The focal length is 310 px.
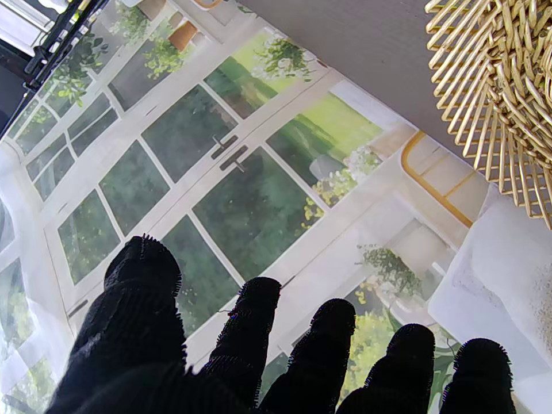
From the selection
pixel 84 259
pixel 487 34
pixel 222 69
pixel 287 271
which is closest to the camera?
pixel 487 34

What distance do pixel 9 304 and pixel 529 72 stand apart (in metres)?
1.123

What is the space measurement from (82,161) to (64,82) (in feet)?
1.270

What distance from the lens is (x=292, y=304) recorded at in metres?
0.548

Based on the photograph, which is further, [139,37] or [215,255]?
[139,37]

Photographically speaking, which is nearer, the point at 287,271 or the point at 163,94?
the point at 287,271

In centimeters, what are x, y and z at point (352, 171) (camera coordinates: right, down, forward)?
(14.0, -6.4, 57.5)

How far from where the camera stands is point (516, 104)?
0.863ft

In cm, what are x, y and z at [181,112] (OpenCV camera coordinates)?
(-24.1, -23.9, 81.8)

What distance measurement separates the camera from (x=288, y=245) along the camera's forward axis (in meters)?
0.572

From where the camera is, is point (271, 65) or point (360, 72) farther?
point (271, 65)

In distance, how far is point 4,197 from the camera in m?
0.996

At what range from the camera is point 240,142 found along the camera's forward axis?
0.706 m

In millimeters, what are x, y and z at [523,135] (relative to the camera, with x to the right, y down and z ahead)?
(222, -63, 278)

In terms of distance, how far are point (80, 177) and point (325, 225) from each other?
71.4 cm

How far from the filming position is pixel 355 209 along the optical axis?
0.548m

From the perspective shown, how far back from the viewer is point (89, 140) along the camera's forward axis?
0.923 meters

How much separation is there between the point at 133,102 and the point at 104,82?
7.13 inches

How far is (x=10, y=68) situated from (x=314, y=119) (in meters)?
3.951

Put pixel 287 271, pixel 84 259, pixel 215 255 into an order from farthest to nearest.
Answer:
1. pixel 84 259
2. pixel 215 255
3. pixel 287 271

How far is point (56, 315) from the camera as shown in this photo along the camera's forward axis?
29.03 inches

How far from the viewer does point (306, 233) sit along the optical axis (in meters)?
0.567

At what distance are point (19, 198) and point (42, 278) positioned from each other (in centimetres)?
32.1
